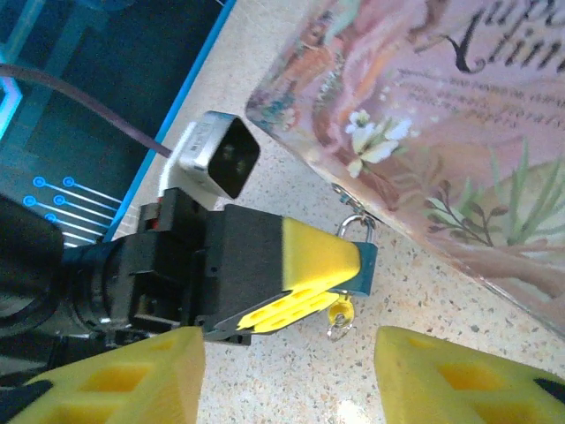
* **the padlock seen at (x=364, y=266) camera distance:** 0.166 meters.
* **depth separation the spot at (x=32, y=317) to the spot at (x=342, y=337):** 0.044 meters.
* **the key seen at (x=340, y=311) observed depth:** 0.211 meters.
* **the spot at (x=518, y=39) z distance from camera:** 0.122 meters.
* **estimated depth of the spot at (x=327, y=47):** 0.202 meters.
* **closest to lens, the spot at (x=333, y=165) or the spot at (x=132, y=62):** The spot at (x=333, y=165).
